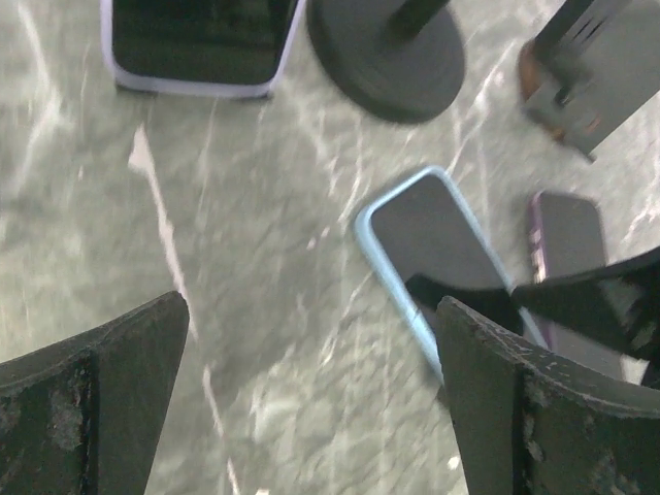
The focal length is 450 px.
> Camera-to-point at 549,435 range?
72 mm
> The point at 170,61 or the point at 216,231: which one is farther away from the camera?
the point at 216,231
> Please tell me the depth of the point at 581,203 as seen from the camera.
327 mm
